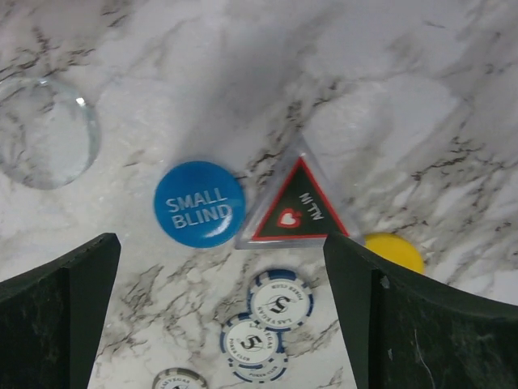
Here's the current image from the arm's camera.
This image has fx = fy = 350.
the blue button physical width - 4.9 centimeters
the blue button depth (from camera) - 18.8 centimeters
